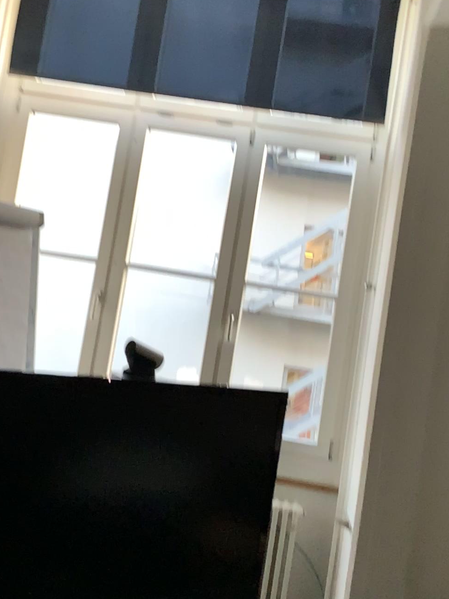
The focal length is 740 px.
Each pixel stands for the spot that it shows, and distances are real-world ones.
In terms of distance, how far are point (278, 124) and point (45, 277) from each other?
4.55 feet

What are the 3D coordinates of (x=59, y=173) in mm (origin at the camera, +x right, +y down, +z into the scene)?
(-1010, -770, 4507)

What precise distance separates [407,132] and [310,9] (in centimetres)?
92

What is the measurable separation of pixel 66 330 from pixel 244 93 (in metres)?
1.46

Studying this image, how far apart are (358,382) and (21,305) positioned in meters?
1.56

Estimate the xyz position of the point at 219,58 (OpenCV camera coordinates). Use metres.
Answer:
(-0.02, -1.18, 3.57)

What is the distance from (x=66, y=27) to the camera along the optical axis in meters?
3.82

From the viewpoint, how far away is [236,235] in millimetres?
3720

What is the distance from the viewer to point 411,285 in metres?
3.12

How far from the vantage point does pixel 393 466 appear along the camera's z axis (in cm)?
311

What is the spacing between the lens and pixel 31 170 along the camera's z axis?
15.0 feet

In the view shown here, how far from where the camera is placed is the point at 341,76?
350cm

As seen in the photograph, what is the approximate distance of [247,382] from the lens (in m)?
3.76

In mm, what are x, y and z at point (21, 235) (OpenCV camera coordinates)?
(-783, -245, 2860)

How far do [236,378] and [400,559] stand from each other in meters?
1.14

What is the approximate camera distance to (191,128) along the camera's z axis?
3.72 metres

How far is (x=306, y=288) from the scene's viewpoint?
372 centimetres
